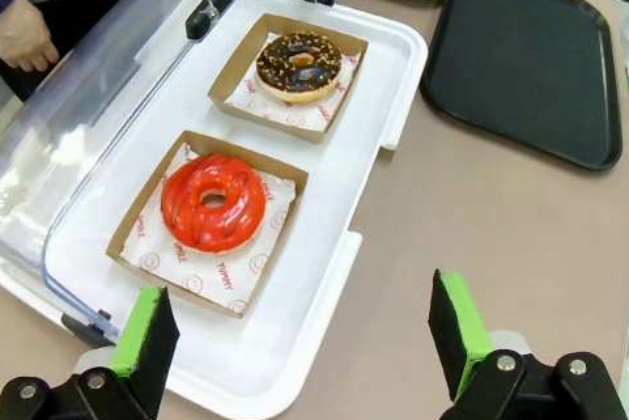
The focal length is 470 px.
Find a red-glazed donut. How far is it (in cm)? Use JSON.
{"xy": [208, 229], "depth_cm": 39.0}
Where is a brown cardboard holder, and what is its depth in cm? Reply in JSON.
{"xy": [205, 144], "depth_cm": 44.9}
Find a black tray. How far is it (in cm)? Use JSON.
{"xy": [519, 66], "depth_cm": 53.9}
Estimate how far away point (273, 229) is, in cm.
42.0
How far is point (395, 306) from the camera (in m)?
0.39
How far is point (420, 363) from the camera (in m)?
0.36
